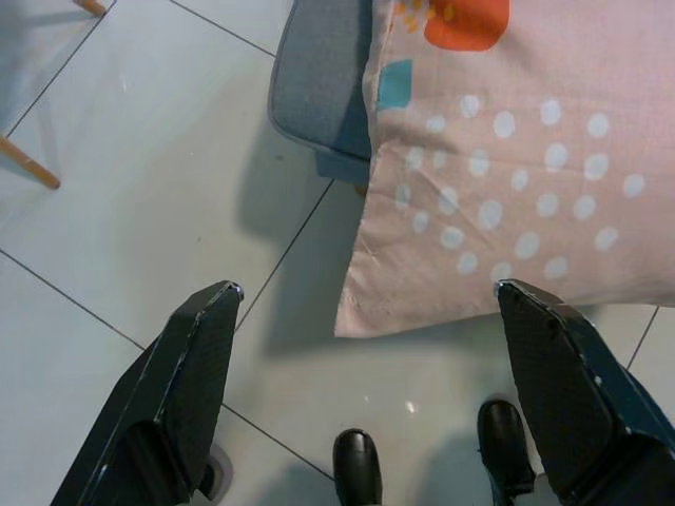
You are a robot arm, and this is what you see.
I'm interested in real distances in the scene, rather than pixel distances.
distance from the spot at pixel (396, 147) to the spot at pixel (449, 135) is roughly 37 millimetres
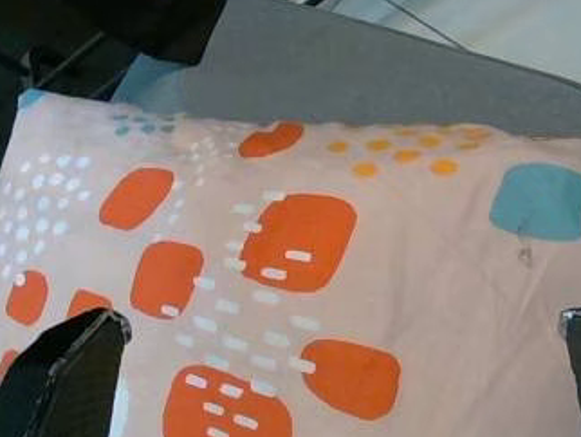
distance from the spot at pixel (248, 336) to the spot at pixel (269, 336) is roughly 14 millimetres
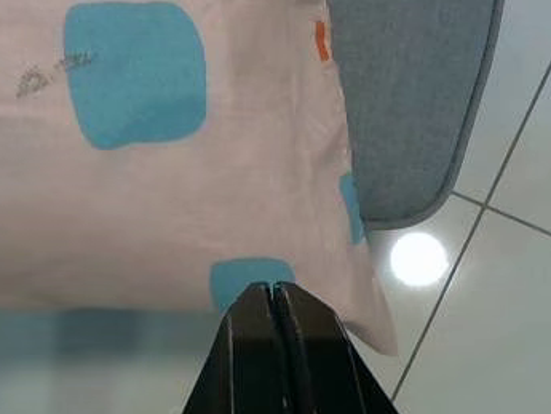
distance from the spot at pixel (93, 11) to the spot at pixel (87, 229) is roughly 70 millimetres
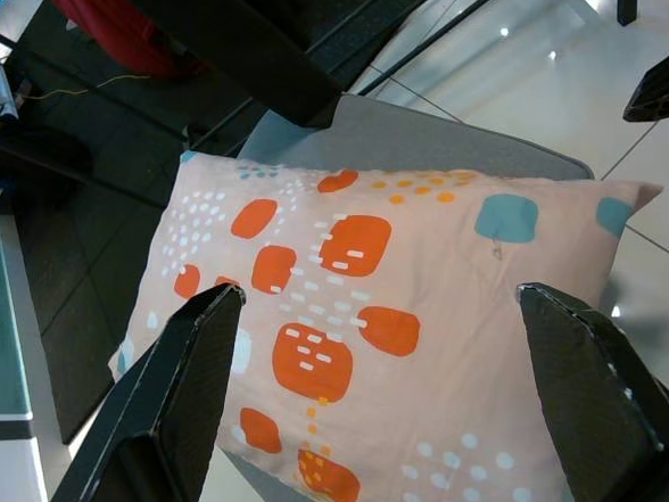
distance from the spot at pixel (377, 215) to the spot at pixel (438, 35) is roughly 849 millimetres
